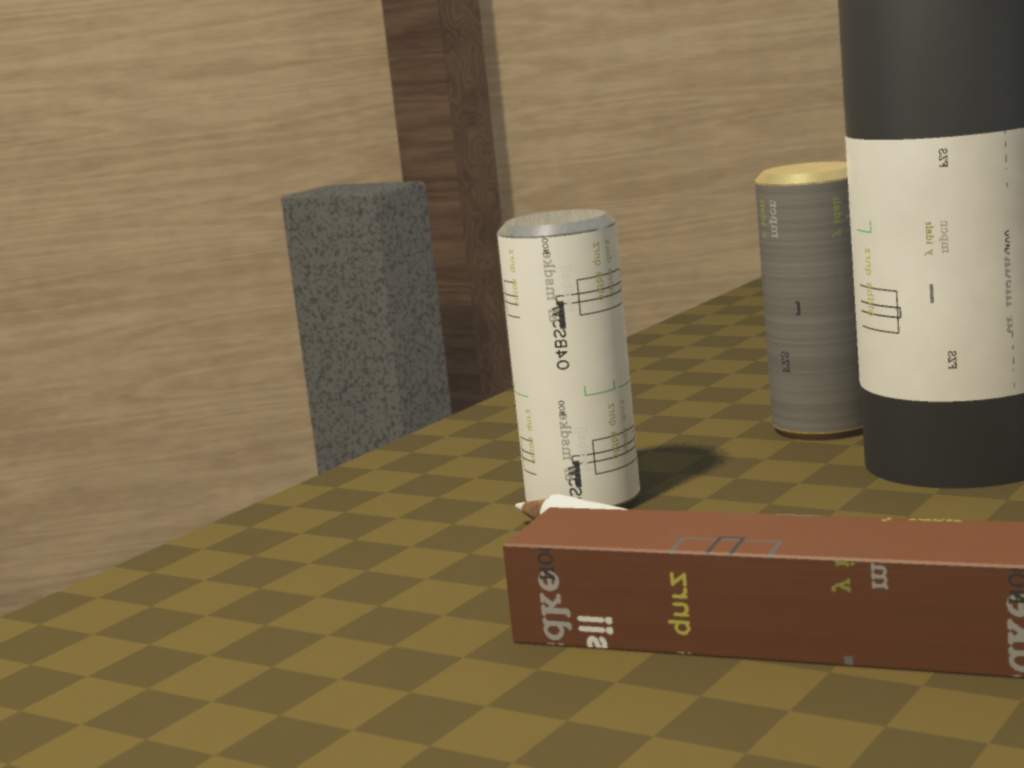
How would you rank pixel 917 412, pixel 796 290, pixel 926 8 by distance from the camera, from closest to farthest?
pixel 926 8
pixel 917 412
pixel 796 290

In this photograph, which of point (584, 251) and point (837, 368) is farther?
point (837, 368)

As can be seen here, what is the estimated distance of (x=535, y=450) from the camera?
29.18 inches

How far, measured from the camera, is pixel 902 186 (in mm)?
707

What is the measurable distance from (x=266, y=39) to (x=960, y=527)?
273.3cm

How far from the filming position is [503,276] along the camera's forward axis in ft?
2.413

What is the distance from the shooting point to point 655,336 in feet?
3.658

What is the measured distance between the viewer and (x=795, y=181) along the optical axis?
0.797m

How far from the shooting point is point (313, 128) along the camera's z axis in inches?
125.05

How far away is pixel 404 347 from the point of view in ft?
7.999

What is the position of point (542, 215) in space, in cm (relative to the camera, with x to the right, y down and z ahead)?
(1.4, -7.6, 74.7)

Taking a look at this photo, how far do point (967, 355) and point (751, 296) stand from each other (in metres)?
0.508

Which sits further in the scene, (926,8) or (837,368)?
(837,368)

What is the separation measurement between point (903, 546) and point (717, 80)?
109.77 inches

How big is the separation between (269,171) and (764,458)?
2.491m

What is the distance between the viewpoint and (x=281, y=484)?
3.318 metres

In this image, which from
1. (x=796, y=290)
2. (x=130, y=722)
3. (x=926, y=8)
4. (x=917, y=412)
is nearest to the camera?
(x=130, y=722)

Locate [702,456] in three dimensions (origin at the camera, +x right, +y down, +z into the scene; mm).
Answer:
(95, 36, 820)

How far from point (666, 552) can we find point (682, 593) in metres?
0.016

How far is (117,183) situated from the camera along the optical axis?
10.351 feet

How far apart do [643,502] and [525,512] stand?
60 mm

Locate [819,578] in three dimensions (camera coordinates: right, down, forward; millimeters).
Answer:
(103, 65, 551)
